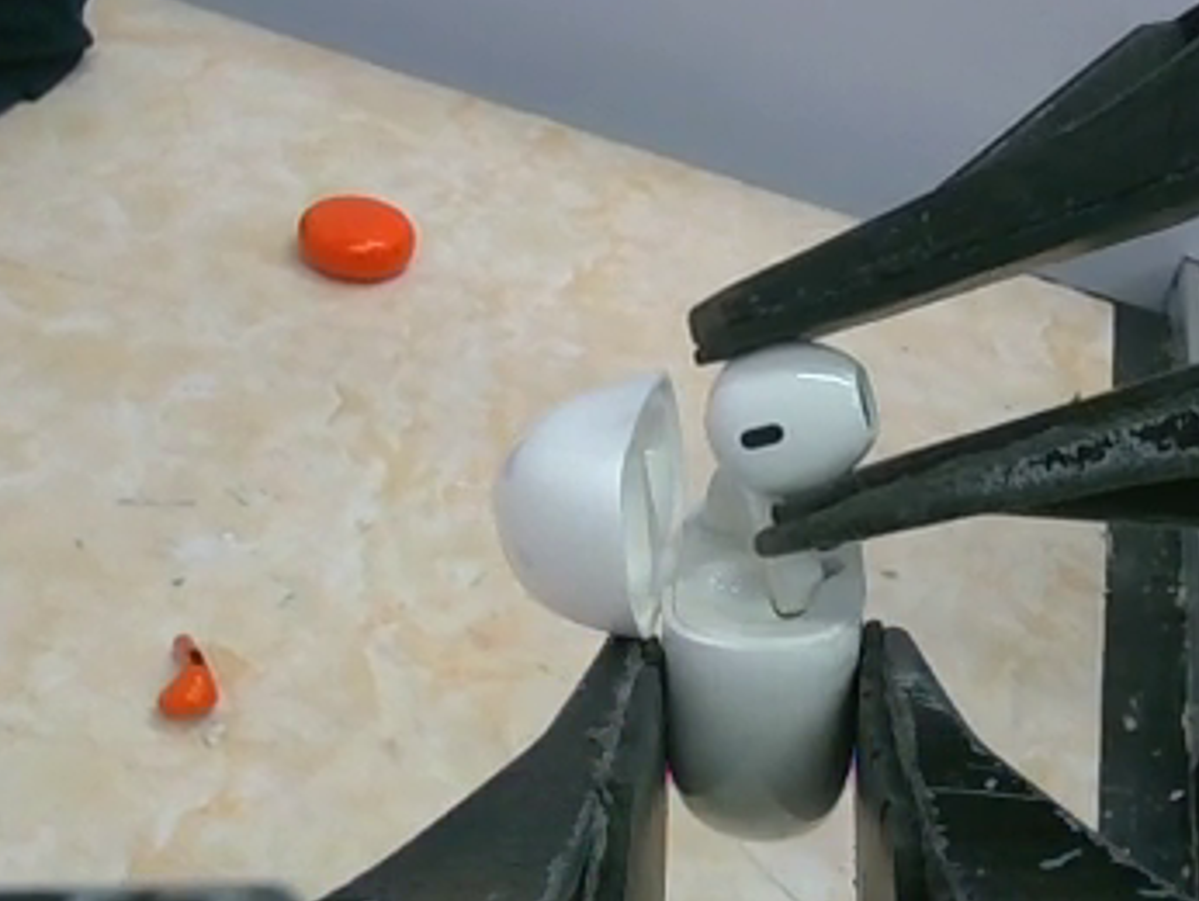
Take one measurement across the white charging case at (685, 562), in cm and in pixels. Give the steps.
True span: about 4.7 cm
Edge pixels: (566, 403), (845, 774)
Apparent span = sqrt((845 - 566)^2 + (774 - 403)^2) = 464 px
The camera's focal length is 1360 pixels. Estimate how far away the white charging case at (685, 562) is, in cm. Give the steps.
Distance = focal length * true span / apparent span = 1360 * 4.7 / 464 = 13.8 cm
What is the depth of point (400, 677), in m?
0.420
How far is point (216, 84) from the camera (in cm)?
68.9
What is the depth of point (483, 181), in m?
0.677
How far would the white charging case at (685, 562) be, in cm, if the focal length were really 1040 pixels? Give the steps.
Distance = focal length * true span / apparent span = 1040 * 4.7 / 464 = 10.5 cm
